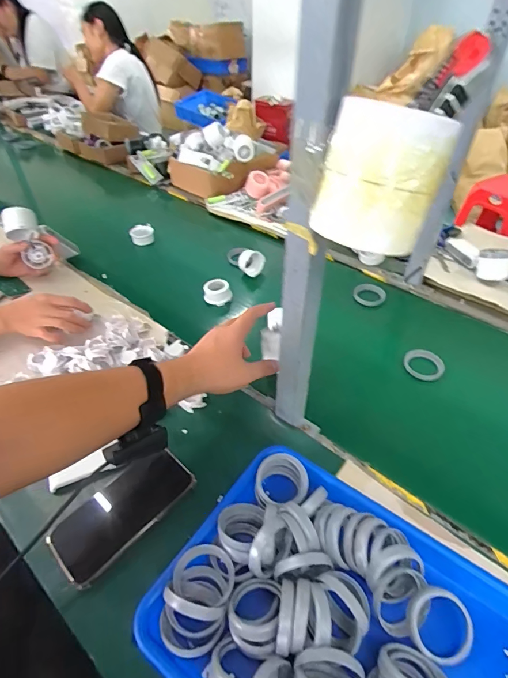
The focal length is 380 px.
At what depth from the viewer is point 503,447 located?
670 millimetres

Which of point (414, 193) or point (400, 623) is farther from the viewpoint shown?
point (400, 623)

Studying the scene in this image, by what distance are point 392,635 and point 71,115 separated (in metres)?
2.122

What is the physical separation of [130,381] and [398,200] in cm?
29.7

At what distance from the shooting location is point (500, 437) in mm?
679

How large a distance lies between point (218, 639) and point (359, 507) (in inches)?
7.53

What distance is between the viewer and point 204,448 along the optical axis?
1.769 feet

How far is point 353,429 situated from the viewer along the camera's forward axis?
2.592 ft

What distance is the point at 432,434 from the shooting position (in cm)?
73.0

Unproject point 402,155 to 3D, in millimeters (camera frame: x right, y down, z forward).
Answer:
(94, -116, 242)

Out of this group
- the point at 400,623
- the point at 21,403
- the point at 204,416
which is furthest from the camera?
the point at 204,416

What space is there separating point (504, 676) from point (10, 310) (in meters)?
0.831

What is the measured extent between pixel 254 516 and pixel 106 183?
154.0cm

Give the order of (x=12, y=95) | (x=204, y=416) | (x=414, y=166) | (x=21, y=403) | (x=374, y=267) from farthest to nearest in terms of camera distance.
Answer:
(x=12, y=95) → (x=374, y=267) → (x=204, y=416) → (x=21, y=403) → (x=414, y=166)

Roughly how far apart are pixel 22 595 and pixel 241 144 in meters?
1.160

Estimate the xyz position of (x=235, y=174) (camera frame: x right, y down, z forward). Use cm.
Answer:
(-5.5, -49.7, 116.1)

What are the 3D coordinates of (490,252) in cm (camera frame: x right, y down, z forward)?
(49.5, -18.2, 80.2)

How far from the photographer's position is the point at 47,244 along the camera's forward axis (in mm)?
842

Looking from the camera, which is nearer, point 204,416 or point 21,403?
point 21,403

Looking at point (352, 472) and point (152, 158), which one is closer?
point (352, 472)

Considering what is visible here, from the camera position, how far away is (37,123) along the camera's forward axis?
1.974 metres

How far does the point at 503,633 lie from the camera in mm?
373

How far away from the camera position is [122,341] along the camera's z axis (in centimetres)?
65.3
